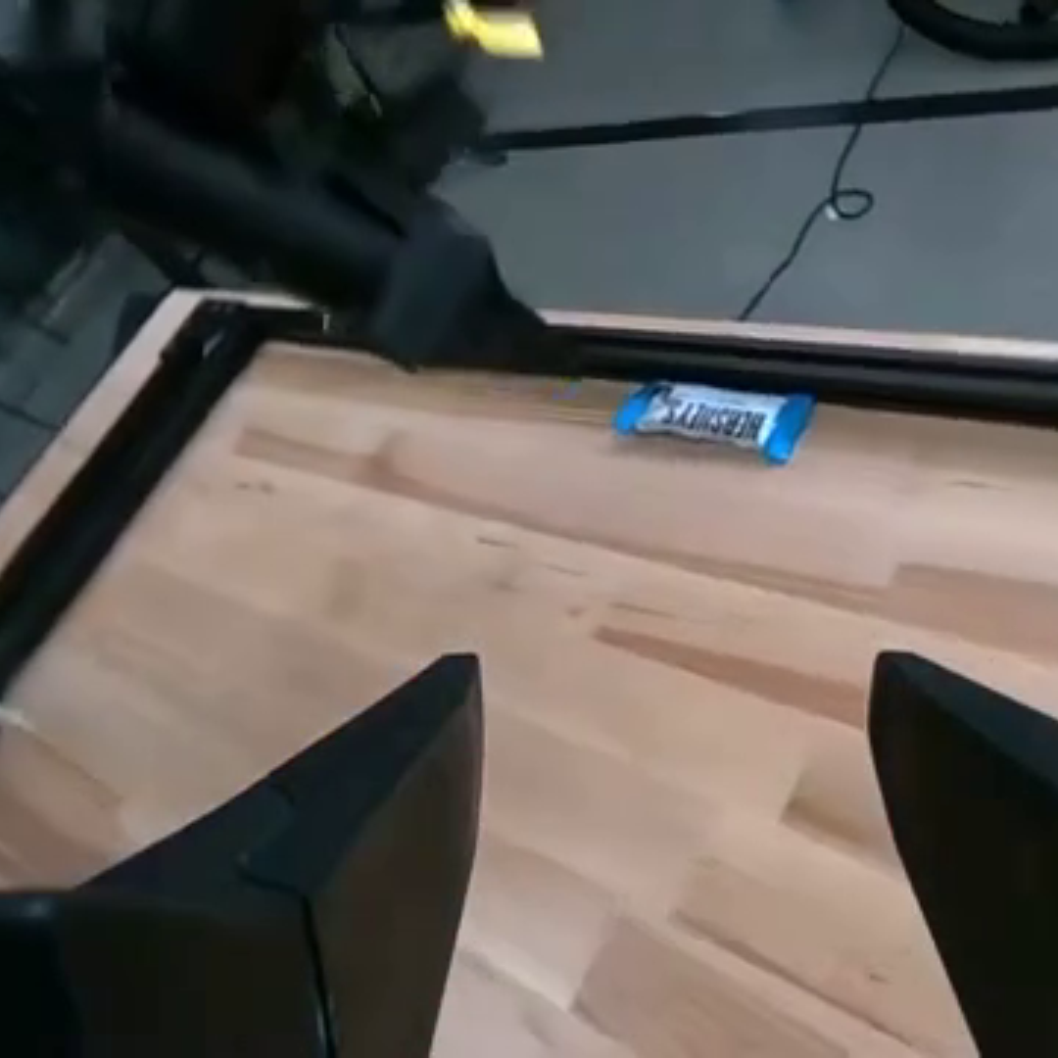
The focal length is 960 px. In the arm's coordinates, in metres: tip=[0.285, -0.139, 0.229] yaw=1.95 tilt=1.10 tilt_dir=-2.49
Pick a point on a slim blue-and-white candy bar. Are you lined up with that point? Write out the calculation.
Slim blue-and-white candy bar: at (753, 421)
Spot straight below the gripper: (1021, 1045)
Error right in the picture ≈ -0.048 m
Error up in the picture ≈ 0.258 m
Picture right, in the arm's axes = (cos(yaw), sin(yaw)) = (cos(1.95), sin(1.95)) = (-0.370, 0.929)
Picture up, in the arm's axes = (-sin(yaw), cos(yaw)) = (-0.929, -0.370)
Move = error right × picture right + error up × picture up = -0.048 × (-0.370, 0.929) + 0.258 × (-0.929, -0.370) = (-0.222, -0.140) m
New position = tip + move = (0.285, -0.139) + (-0.222, -0.140) = (0.063, -0.279) m
Length of the move = √((-0.222)² + (-0.140)²) = 0.262 m
Lined up (within 0.02 m)? 0.262 ≥ 0.02, so no
